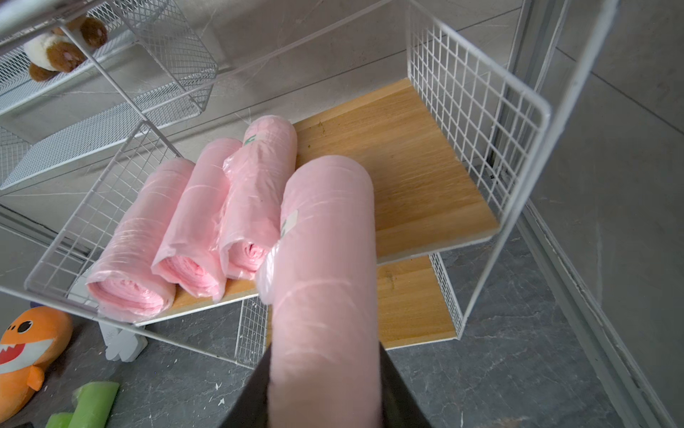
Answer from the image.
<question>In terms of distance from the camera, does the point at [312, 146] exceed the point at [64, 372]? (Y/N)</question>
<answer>N</answer>
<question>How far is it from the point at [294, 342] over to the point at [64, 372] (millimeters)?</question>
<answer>761 millimeters</answer>
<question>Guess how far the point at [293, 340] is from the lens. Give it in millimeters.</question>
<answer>74 millimeters</answer>
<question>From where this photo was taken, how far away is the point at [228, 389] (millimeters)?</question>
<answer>387 millimeters</answer>
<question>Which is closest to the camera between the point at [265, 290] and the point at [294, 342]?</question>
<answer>the point at [294, 342]</answer>
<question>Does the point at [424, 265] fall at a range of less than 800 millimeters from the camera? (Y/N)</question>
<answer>Y</answer>
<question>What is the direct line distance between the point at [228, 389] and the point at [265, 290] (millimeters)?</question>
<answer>382 millimeters</answer>
